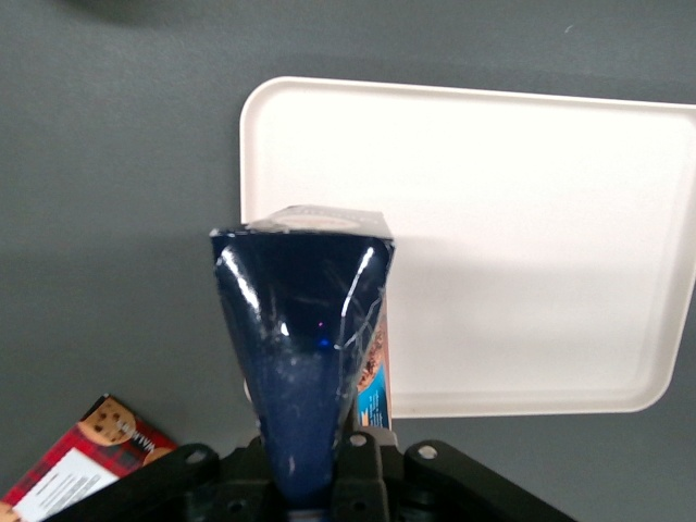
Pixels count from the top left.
From where this photo was taken, how far away is pixel (557,147)? Use mm. Tell me briefly.
Maybe 304 millimeters.

How far would I have to move to get from pixel (186,261) to pixel (469,370) in a straight line? Use mm. Tell me briefly.
Looks like 234 millimeters.

Need depth of pixel (469,370) from the camera. Use mm. Tell me briefly.
340 millimeters from the camera.

